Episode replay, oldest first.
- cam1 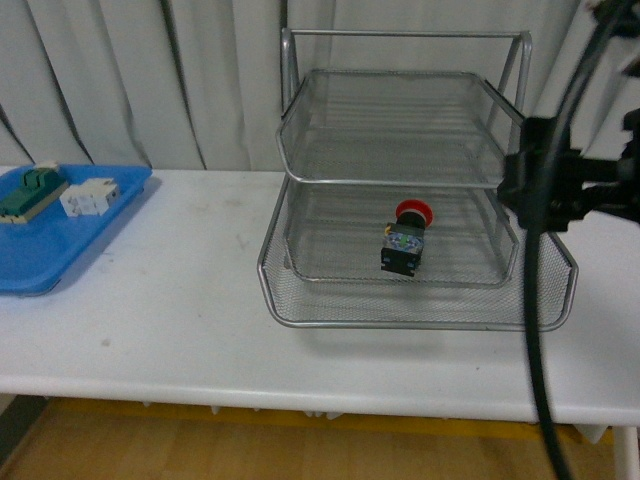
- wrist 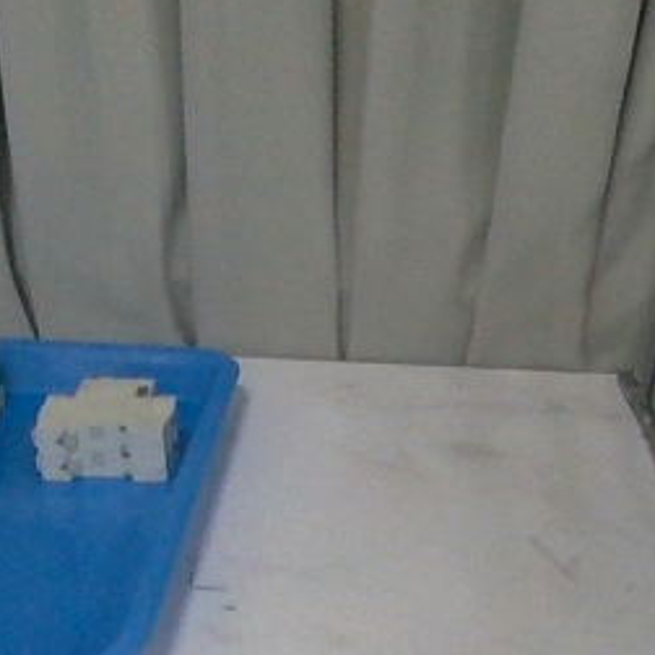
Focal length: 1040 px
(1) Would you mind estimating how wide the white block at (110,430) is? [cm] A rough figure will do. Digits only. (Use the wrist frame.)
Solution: 8
